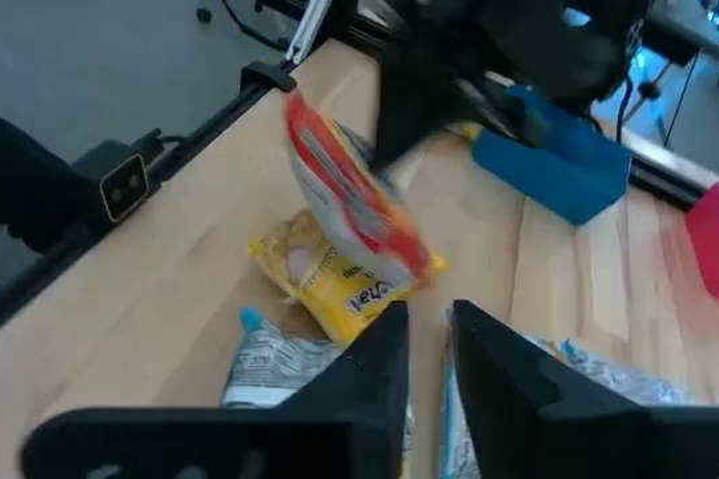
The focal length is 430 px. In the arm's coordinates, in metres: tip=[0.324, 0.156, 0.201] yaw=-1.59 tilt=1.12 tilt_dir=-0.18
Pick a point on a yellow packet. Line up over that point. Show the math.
Yellow packet: pixel (337, 278)
Spot straight below the gripper: below the image
Gap right in the image ≈ 0.001 m
Gap up in the image ≈ 0.133 m
Image right, in the arm's axes = (cos(yaw), sin(yaw)) = (cos(-1.59), sin(-1.59)) = (-0.019, -1.000)
Image up, in the arm's axes = (-sin(yaw), cos(yaw)) = (1.000, -0.019)
Move = gap right × image right + gap up × image up = 0.001 × (-0.019, -1.000) + 0.133 × (1.000, -0.019) = (0.133, -0.004) m
New position = tip + move = (0.324, 0.156) + (0.133, -0.004) = (0.457, 0.152) m
Length of the move = √(0.133² + (-0.004)²) = 0.133 m
Lined up before moving (within 0.02 m)? 0.133 ≥ 0.02, so no
